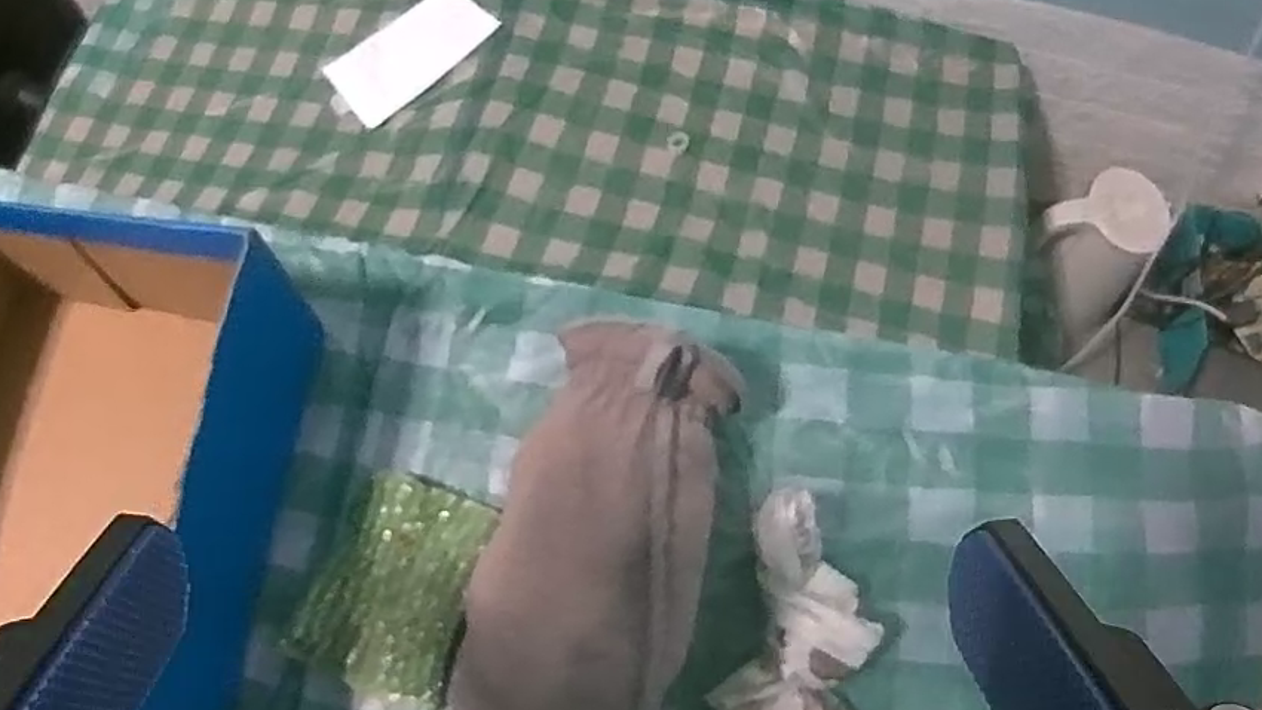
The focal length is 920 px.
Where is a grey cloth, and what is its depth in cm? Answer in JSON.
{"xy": [587, 580], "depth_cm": 37.3}
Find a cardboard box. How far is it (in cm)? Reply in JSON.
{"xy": [58, 372], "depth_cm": 49.0}
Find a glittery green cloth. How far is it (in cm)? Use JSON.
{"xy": [380, 612], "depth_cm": 40.9}
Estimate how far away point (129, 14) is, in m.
1.093
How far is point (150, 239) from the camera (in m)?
0.406
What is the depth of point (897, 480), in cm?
43.3
